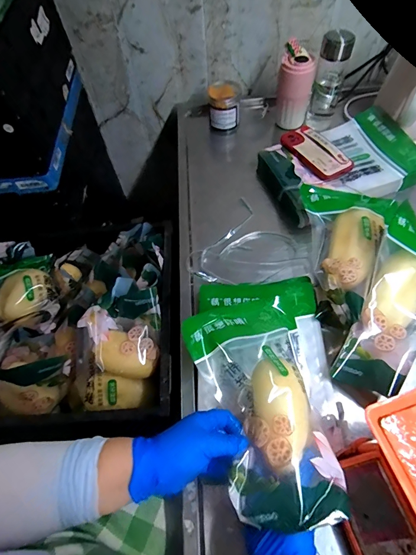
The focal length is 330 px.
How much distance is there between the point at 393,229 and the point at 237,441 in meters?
0.393

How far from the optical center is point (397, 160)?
71.4 centimetres

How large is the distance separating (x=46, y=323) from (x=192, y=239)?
322 mm

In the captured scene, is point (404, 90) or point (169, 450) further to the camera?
point (404, 90)

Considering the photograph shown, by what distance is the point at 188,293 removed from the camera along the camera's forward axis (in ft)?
1.989

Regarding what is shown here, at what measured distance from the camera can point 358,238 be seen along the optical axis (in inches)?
22.29

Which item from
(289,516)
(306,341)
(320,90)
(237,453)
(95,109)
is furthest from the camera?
(95,109)

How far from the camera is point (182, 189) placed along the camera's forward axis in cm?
73.6

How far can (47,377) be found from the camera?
56.6 centimetres

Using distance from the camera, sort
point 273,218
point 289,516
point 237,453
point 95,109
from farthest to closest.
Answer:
point 95,109 → point 273,218 → point 237,453 → point 289,516

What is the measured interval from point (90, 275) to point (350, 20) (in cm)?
87.7

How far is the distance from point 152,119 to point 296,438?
95.1 centimetres

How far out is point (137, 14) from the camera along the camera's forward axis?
0.784m

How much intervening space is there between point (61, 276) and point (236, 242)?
396 mm

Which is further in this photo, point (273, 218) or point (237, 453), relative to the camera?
point (273, 218)

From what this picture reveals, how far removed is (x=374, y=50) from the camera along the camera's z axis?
87.3 cm

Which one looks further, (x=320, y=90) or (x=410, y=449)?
(x=320, y=90)

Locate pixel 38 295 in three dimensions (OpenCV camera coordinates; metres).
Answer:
(-0.357, 0.038, 0.692)

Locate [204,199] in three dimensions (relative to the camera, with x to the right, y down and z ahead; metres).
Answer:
(-0.007, -0.177, 0.744)

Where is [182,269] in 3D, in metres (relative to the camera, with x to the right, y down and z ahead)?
(-0.050, -0.015, 0.634)

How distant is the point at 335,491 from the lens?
0.352 meters

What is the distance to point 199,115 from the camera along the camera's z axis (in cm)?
94.7

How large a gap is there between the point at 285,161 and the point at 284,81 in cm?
20.0
